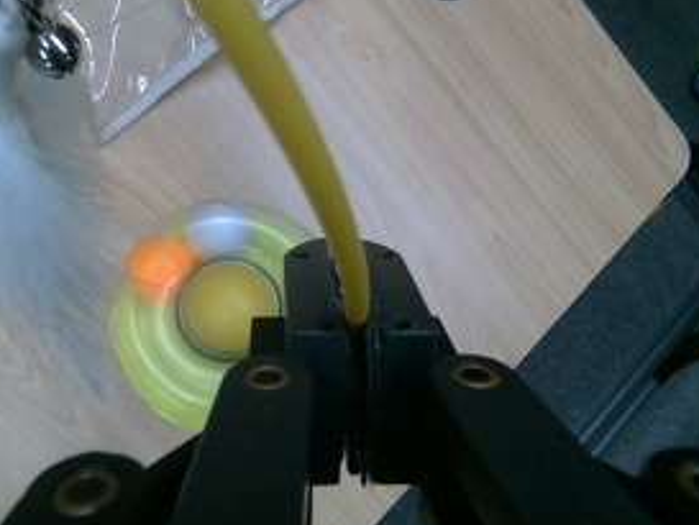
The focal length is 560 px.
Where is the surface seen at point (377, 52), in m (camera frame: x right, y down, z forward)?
(0.019, -0.148, 0.392)

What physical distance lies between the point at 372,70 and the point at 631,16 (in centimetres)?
124.1

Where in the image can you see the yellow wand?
(270, 80)

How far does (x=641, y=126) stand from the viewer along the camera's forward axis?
0.467 metres

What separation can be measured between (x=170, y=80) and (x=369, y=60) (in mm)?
140

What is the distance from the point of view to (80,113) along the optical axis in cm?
31.9

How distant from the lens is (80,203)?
317 mm

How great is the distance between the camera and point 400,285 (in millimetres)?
94

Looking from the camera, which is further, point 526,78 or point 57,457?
point 526,78

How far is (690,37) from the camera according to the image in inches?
55.43

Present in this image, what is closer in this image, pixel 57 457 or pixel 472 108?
pixel 57 457

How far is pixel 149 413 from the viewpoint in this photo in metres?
0.326

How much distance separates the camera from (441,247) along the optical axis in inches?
15.72

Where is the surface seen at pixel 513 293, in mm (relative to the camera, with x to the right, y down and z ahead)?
(117, 22, 417)

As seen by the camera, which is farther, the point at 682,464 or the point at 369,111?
the point at 369,111

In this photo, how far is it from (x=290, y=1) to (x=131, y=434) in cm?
29.5

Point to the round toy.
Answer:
(203, 313)

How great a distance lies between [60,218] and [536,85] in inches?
13.89

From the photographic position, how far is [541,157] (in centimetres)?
43.2
